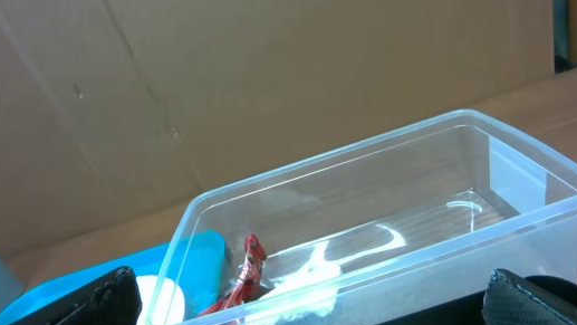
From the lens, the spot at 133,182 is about 64 cm away.
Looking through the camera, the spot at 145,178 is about 64 cm away.
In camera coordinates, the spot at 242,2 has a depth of 54 cm.
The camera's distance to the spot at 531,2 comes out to 57 cm.
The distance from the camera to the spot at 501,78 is 62 cm.
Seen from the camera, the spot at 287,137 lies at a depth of 63 cm.
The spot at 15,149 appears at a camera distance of 59 cm.
